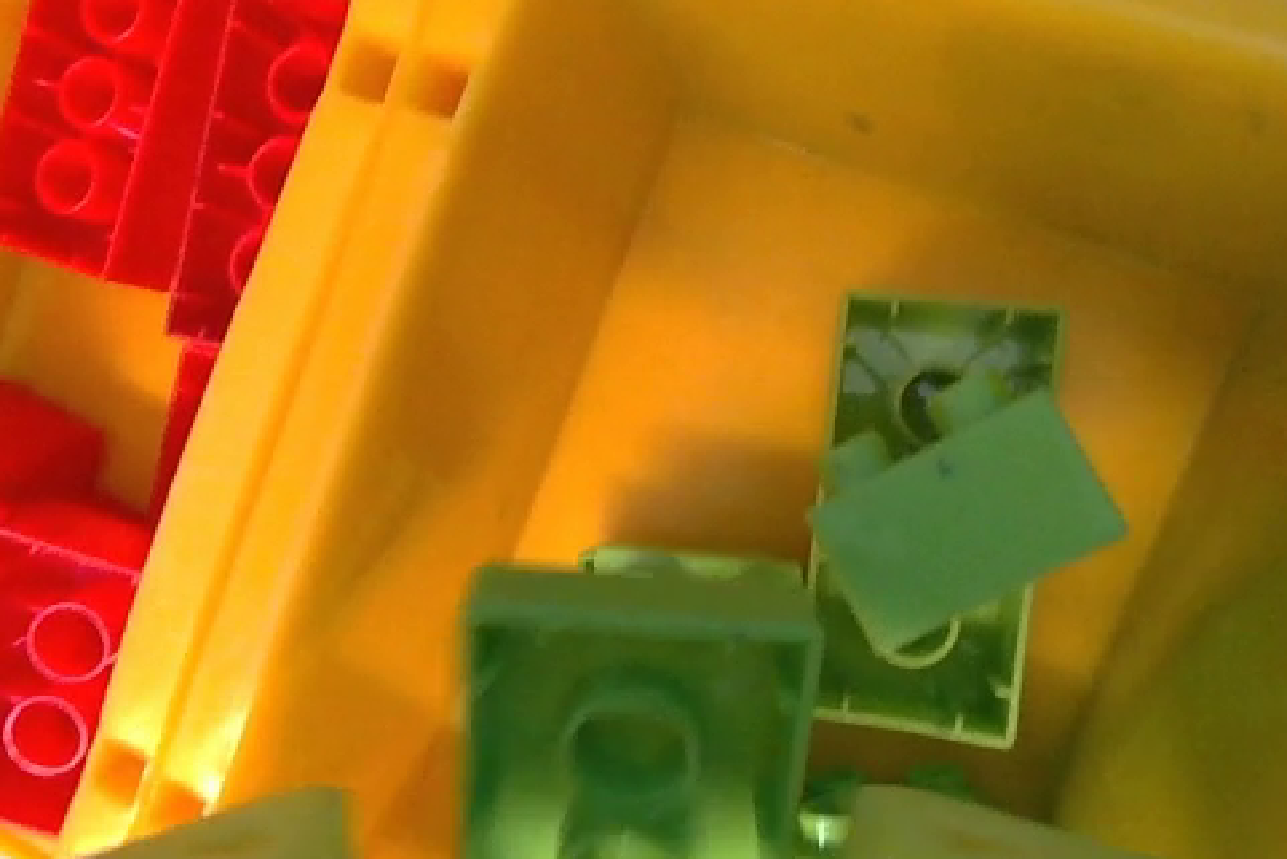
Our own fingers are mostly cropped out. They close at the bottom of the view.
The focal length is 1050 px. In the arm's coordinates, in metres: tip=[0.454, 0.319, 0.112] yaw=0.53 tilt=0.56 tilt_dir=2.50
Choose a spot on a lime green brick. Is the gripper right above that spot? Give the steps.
Lime green brick: pixel (630, 814)
Spot straight below the gripper: (604, 829)
Offset right in the picture ~ 0.003 m
Offset up in the picture ~ 0.002 m
Picture right, in the arm's axes = (cos(yaw), sin(yaw)) = (cos(0.53), sin(0.53)) = (0.863, 0.506)
Picture up, in the arm's axes = (-sin(yaw), cos(yaw)) = (-0.506, 0.863)
Move = offset right * picture right + offset up * picture up = 0.003 * (0.863, 0.506) + 0.002 * (-0.506, 0.863) = (0.002, 0.003) m
Target = tip + move = (0.454, 0.319) + (0.002, 0.003) = (0.456, 0.322) m
Distance to move = sqrt(0.002**2 + 0.003**2) = 0.004 m
Lined up (within 0.02 m)? 0.004 < 0.02, so yes
